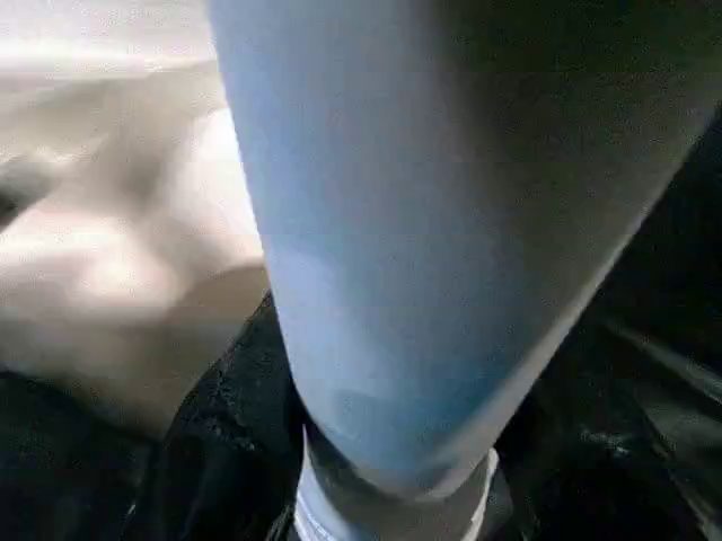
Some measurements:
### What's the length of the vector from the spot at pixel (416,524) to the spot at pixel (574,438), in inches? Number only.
1.7

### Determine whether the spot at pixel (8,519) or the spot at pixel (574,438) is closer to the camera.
spot at pixel (574,438)

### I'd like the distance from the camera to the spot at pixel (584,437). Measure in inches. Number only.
2.7

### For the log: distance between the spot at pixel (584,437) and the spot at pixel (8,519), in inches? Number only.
6.1

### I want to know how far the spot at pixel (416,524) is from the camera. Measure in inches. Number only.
3.7

